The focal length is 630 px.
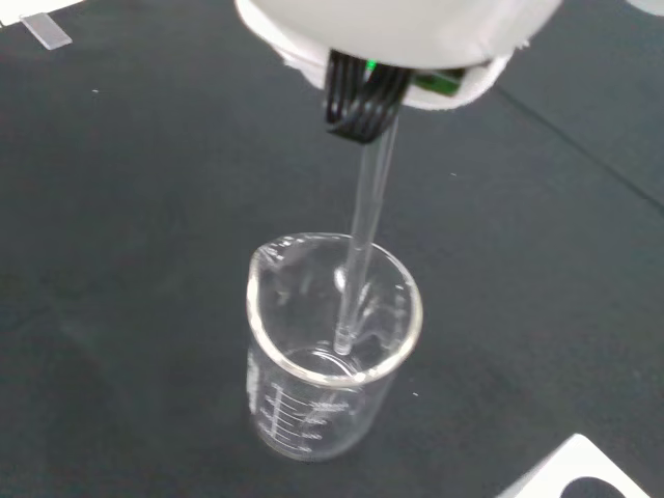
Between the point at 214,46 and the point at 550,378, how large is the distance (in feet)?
1.105

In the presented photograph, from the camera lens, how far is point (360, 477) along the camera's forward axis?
0.303m

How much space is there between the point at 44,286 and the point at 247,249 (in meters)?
0.111

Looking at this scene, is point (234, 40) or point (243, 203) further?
point (234, 40)

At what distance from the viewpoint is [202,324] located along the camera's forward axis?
13.45 inches

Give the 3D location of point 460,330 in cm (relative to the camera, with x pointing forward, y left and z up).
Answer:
(35.9, -7.1, -4.6)

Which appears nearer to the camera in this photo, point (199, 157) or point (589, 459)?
point (589, 459)

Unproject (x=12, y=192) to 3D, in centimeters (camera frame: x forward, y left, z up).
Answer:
(37.9, 19.1, 3.4)

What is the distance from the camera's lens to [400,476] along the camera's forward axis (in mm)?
305

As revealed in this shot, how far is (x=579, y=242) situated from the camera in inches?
16.14

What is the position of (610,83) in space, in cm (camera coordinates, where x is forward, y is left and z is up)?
(51.7, -22.3, 13.5)

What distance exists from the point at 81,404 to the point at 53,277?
0.255 feet

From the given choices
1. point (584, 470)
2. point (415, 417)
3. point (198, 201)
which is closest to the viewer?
point (584, 470)

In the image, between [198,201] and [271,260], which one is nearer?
[271,260]

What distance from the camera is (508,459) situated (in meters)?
0.317

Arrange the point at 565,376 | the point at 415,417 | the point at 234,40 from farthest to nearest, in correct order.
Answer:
1. the point at 234,40
2. the point at 565,376
3. the point at 415,417

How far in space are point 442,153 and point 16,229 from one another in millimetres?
275

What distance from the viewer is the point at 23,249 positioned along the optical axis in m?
0.356

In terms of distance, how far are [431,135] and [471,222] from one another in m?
0.081

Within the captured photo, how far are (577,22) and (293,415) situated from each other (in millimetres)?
469

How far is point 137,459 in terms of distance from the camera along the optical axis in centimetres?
29.6

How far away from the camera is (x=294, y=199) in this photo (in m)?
0.402

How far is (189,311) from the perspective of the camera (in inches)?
13.58
